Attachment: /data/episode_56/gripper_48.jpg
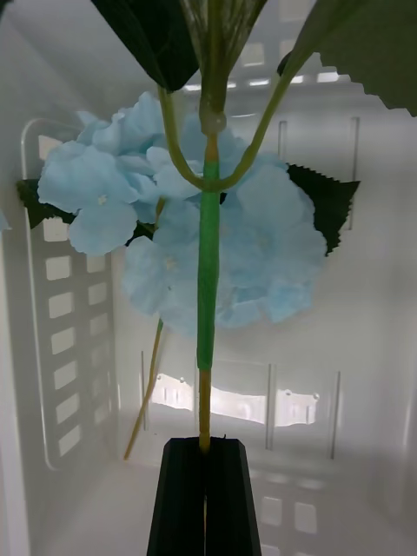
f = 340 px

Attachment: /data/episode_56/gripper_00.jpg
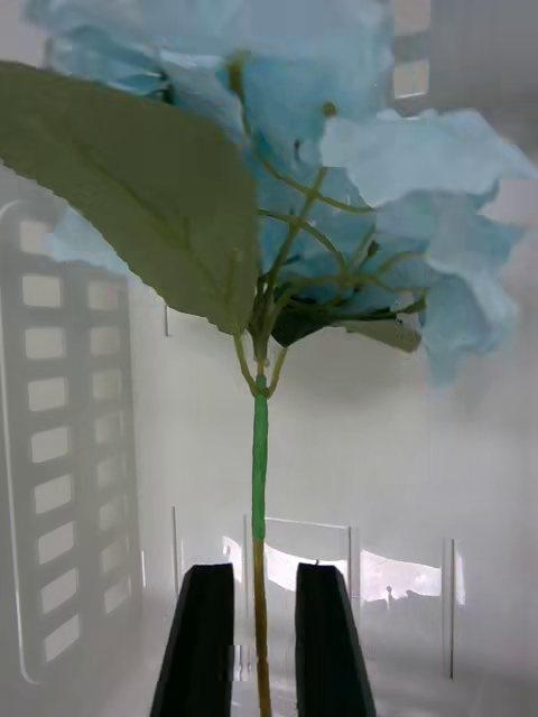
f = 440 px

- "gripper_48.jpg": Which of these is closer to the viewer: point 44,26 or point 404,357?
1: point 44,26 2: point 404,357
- 1
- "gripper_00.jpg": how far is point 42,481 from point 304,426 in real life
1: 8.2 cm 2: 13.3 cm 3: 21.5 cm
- 2
